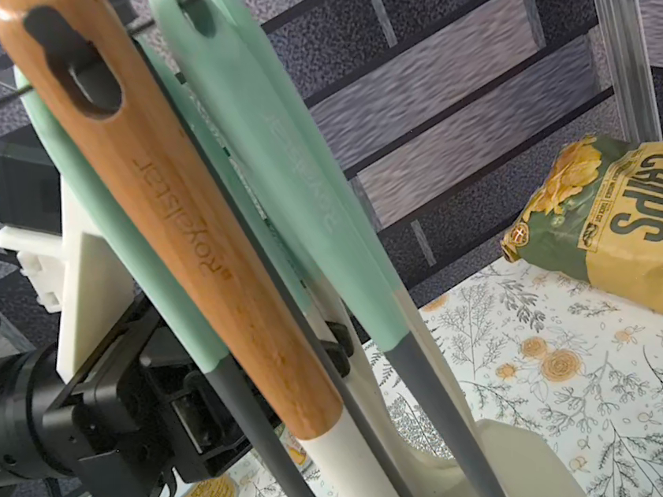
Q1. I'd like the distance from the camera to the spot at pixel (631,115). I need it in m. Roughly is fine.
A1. 0.69m.

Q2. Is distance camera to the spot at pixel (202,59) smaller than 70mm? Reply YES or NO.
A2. NO.

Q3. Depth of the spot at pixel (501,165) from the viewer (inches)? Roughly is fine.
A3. 27in.

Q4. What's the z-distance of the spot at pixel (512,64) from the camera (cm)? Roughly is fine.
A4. 65cm.

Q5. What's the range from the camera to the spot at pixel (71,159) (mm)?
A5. 130mm.

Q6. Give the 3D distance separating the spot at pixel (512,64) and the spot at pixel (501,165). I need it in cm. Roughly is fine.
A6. 12cm.

